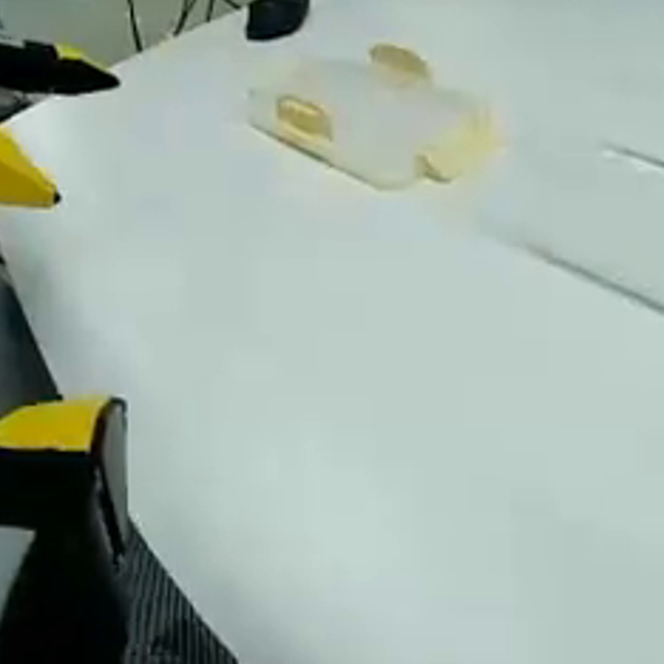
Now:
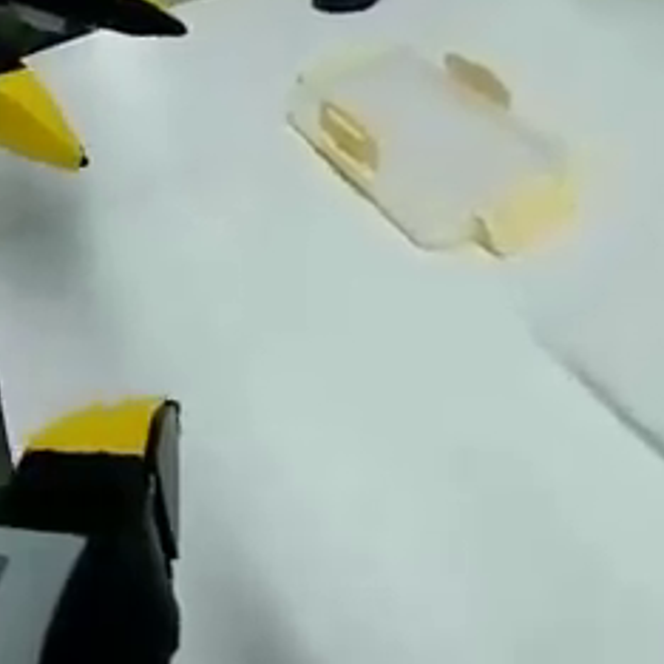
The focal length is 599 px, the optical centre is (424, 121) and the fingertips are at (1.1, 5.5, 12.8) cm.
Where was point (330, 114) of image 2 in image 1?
[287, 104]
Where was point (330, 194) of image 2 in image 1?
[293, 167]
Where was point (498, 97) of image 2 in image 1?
[421, 73]
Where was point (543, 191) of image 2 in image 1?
[471, 131]
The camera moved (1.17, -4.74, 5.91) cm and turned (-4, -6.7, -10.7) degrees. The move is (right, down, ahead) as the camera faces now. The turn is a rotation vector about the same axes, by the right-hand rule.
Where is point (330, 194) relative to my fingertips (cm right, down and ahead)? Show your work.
In image 1: (293, 167)
Lens distortion: small
With the camera's turn undone = (293, 167) rotated by (4, 6.7, 10.7) degrees = (362, 107)
Parallax in y = 107 - 194 = -87 px
Pixels from centre = 107 - 121 = -14 px
Depth = (focal length * move down - pixels from centre * move ahead) / parallax = (599 * (-4.74) - (-14) * 5.91) / (-87) = (-2839.26 - (-82.74)) / (-87) = -2756.52 / (-87) = 31.7 cm
Right of the camera = (x - centre x) * depth / focal length = (330 - 424) * 31.7 / 599 = -5.0 cm
Down from the camera = (y - centre y) * depth / focal length = (194 - 121) * 31.7 / 599 = 3.9 cm
From the fingertips = (right, down, depth) - fingertips = (-5.0, 3.9, 31.7) - (1.1, 5.5, 12.8) = (-6.1, -1.6, 18.9) cm
Is that point where the fingertips would close? no
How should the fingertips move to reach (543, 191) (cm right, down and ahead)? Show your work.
In image 1: (471, 131)
Lens distortion: small
With the camera's turn undone = (471, 131) rotated by (4, 6.7, 10.7) degrees = (543, 104)
Parallax in y = 104 - 191 = -87 px
Pixels from centre = 104 - 121 = -17 px
Depth = (focal length * move down - pixels from centre * move ahead) / parallax = (599 * (-4.74) - (-17) * 5.91) / (-87) = (-2839.26 - (-100.47)) / (-87) = -2738.79 / (-87) = 31.5 cm
Right of the camera = (x - centre x) * depth / focal length = (543 - 424) * 31.5 / 599 = 6.3 cm
Down from the camera = (y - centre y) * depth / focal length = (191 - 121) * 31.5 / 599 = 3.7 cm
From the fingertips = (right, down, depth) - fingertips = (6.3, 3.7, 31.5) - (1.1, 5.5, 12.8) = (5.2, -1.8, 18.7) cm
Is that point where the fingertips would close? no
